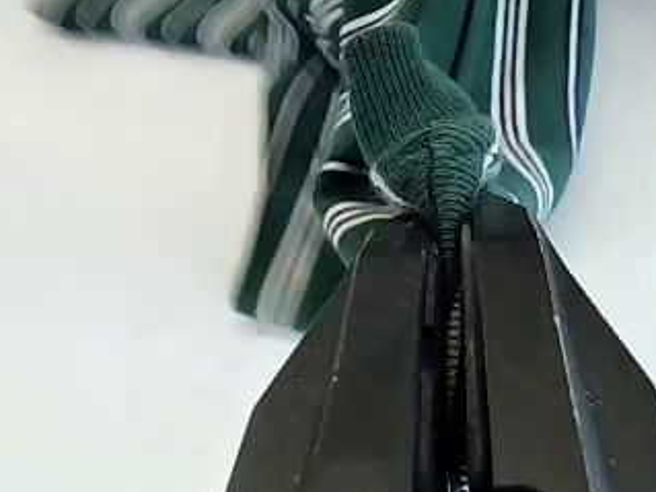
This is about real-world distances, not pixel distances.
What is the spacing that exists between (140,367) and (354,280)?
15.2 cm

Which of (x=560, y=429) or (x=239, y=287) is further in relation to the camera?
(x=239, y=287)

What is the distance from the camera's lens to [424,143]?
9.1cm

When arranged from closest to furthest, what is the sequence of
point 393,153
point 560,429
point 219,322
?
point 560,429, point 393,153, point 219,322

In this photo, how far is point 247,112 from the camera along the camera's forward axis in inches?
9.61

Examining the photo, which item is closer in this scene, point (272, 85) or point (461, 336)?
point (461, 336)

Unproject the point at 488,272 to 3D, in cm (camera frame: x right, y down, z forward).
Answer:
(1.8, 0.3, 7.0)

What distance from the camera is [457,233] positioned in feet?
0.268

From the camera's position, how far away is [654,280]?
183mm

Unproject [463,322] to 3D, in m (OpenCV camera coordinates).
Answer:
(0.015, 0.009, 0.069)

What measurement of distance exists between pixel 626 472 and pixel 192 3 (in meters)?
0.264

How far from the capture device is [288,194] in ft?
0.715

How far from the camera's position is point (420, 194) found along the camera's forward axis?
88 millimetres

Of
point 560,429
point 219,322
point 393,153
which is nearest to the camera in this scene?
point 560,429

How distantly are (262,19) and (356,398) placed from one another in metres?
0.220

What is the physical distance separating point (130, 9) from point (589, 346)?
0.888 feet

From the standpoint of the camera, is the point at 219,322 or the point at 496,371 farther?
the point at 219,322

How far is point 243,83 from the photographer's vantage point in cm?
25.0

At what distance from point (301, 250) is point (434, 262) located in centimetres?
12.4

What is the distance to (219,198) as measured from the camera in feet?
0.756

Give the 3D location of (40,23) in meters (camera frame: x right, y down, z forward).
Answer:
(-0.127, -0.100, 0.291)

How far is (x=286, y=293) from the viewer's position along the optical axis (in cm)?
19.6
